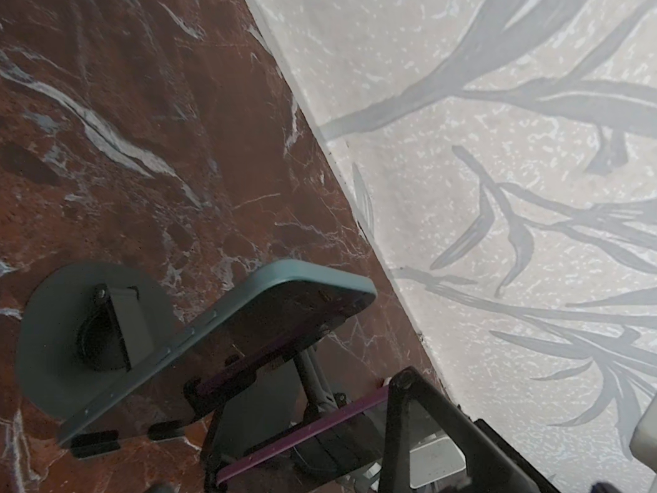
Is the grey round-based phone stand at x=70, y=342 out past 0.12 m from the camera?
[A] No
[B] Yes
B
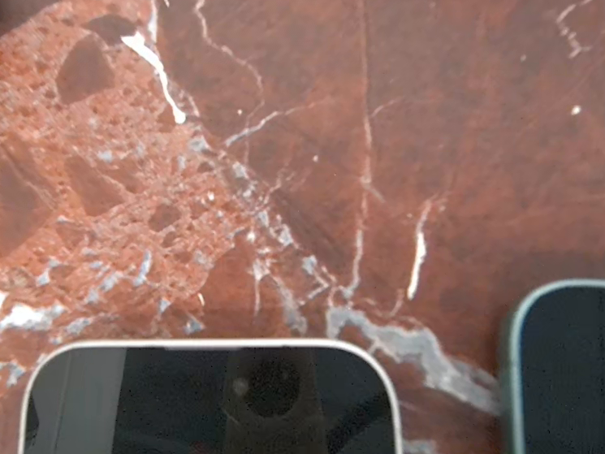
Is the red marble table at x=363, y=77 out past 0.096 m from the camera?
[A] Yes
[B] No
A
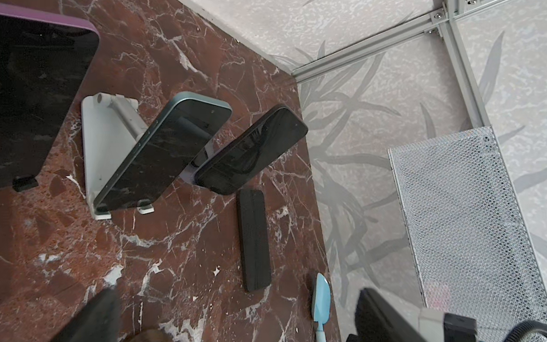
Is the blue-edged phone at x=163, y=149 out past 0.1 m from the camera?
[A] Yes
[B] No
A
